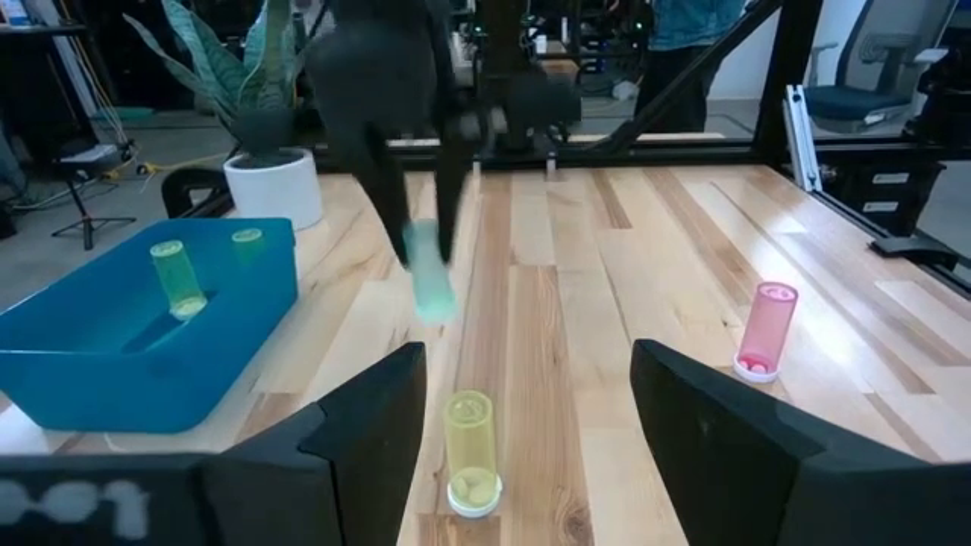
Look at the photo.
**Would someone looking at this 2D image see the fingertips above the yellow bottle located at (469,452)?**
yes

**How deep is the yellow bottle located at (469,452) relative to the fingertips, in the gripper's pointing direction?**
8.8 cm

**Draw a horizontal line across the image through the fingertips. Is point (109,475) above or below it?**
below

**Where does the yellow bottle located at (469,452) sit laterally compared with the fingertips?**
2.0 cm to the left

